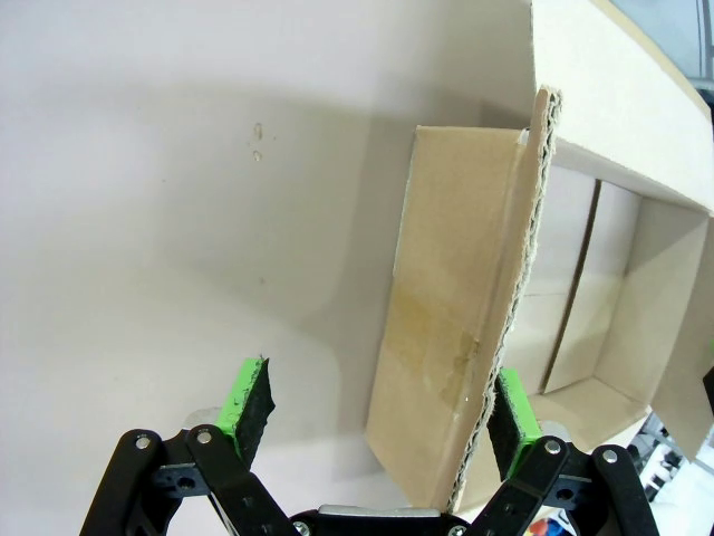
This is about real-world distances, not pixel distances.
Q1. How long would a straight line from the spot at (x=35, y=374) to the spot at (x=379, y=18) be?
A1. ~33.2 cm

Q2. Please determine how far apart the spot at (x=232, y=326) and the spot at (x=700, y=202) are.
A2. ~42.1 cm

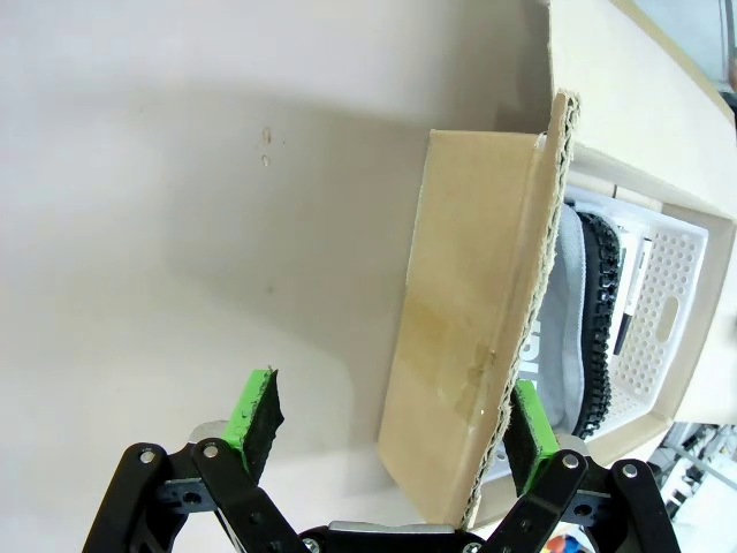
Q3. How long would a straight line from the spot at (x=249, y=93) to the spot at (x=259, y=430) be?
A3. ~18.1 cm

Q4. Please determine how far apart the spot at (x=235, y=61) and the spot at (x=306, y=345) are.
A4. ~18.4 cm

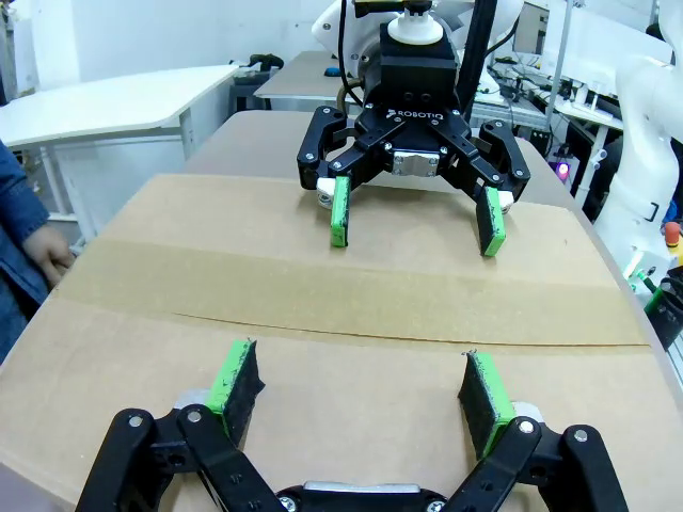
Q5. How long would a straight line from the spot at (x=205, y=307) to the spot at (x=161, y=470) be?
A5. ~10.0 cm

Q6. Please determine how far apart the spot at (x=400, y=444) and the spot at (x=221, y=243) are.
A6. ~15.4 cm

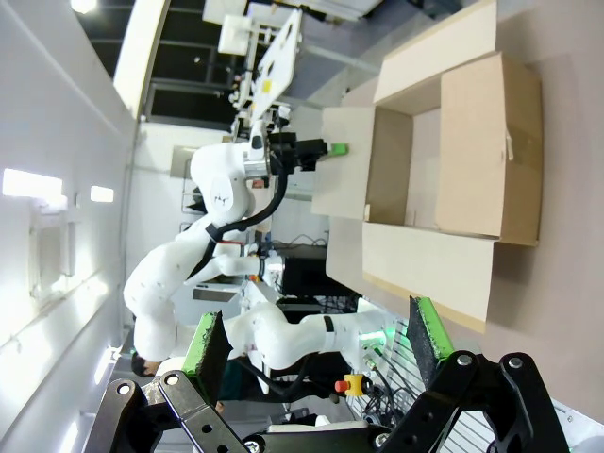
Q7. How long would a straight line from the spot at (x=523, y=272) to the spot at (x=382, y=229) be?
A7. ~26.9 cm

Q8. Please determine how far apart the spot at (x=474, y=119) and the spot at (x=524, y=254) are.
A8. ~20.4 cm

